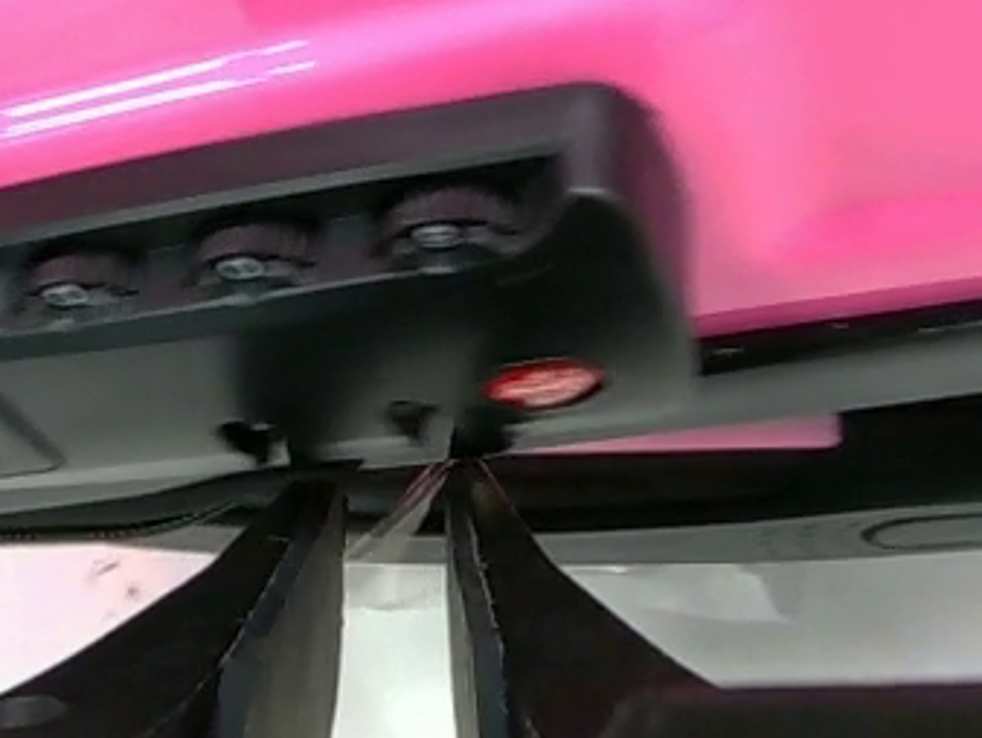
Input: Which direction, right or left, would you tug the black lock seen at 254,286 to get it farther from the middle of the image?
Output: left
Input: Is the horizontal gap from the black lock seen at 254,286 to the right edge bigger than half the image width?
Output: yes
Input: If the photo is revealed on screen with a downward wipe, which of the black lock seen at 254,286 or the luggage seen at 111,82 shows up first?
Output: the luggage
